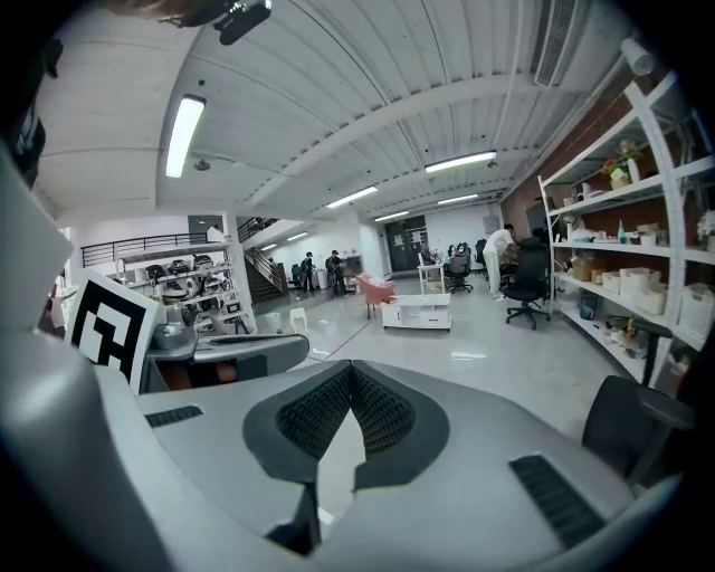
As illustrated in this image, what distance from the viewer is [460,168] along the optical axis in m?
2.993

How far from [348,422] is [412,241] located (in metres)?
5.536

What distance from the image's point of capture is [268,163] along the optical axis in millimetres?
2211

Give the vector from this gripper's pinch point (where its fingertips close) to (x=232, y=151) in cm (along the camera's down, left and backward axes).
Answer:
(-180.8, 162.8, -156.2)

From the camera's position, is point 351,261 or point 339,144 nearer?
point 339,144

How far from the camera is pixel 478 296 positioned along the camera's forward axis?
3189mm

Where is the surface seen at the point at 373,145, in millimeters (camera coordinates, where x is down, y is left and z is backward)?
(-2133, -324, -2256)

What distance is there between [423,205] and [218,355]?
6.152 m

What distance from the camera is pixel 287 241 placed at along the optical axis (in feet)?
19.351

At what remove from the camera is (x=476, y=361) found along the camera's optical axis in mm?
1385

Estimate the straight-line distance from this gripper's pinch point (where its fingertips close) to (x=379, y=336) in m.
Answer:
2.470

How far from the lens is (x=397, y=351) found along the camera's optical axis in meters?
1.936

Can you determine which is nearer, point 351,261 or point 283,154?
point 283,154

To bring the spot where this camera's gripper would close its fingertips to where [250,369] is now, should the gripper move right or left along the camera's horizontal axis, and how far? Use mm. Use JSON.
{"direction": "left", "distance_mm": 73}

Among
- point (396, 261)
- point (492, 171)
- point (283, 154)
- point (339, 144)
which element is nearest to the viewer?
point (339, 144)

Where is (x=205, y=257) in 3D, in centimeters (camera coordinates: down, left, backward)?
(-38.0, 246.9, -227.4)

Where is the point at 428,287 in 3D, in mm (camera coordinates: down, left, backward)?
(203, -2065, -4414)

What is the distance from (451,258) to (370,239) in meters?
2.631

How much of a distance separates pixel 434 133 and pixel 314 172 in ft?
7.058

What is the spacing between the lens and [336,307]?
438.7 cm

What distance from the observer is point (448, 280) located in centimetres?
439.1

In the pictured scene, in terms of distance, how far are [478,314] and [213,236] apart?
9760 millimetres

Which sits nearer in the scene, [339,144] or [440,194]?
[339,144]

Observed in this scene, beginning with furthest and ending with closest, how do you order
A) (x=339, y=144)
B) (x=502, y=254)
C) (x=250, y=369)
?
(x=502, y=254) > (x=339, y=144) > (x=250, y=369)

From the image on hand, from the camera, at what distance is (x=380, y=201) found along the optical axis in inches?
202.75

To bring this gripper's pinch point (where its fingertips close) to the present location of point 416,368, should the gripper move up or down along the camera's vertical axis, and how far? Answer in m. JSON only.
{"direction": "down", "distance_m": 0.844}

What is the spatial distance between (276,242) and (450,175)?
6.075m
